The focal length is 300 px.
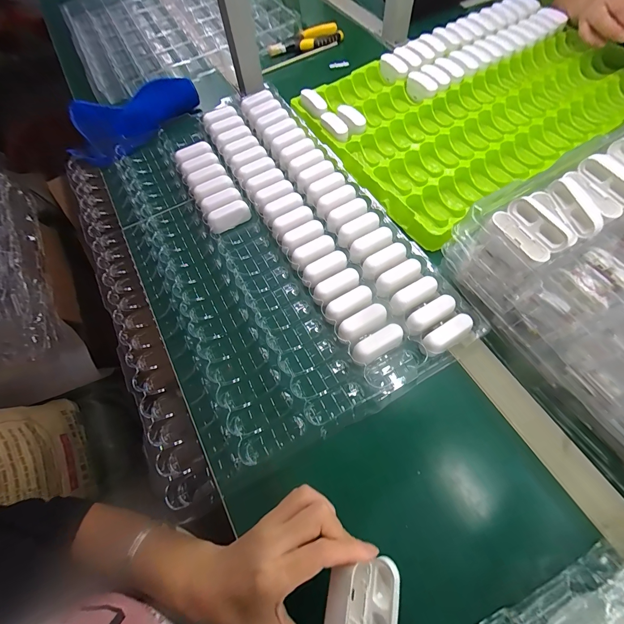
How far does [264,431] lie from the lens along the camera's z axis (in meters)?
0.329

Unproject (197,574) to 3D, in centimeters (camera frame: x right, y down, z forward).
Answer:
(-9.7, 22.3, 25.5)

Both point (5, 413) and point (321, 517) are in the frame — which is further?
point (5, 413)

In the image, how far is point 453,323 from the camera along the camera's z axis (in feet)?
1.124

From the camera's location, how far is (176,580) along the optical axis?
258 mm

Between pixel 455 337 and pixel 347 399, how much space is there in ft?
0.456

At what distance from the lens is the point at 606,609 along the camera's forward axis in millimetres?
226

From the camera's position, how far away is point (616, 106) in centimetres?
50.2

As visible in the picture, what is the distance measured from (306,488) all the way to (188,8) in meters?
1.044

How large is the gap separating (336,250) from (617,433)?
0.350 meters

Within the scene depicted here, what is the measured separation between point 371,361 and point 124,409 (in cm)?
89.1

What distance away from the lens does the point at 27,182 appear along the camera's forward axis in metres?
1.165

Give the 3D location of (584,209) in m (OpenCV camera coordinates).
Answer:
(0.261, -0.098, 0.288)

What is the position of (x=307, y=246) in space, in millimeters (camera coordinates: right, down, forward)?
(-6, -88, 404)

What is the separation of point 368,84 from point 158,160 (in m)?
0.428

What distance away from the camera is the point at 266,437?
12.97 inches

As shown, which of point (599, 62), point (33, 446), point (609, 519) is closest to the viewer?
point (609, 519)

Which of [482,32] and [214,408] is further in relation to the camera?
[482,32]

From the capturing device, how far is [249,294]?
39.9 cm

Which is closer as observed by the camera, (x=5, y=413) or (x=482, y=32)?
(x=482, y=32)

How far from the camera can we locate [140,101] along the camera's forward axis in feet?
1.888

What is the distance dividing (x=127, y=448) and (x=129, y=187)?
2.360 feet

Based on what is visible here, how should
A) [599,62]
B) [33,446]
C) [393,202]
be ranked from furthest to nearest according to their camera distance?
[33,446]
[599,62]
[393,202]
